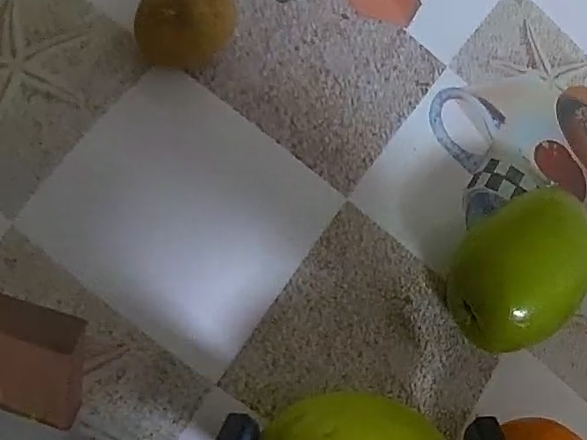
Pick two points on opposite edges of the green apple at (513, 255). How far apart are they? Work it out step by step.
Physical span: about 3.5 cm
Endpoints: (488, 216), (560, 327)
Apparent span = sqrt((560 - 488)^2 + (327 - 216)^2) = 132 px
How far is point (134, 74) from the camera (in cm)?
13.2
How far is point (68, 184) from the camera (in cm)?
12.2
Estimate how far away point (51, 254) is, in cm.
11.9
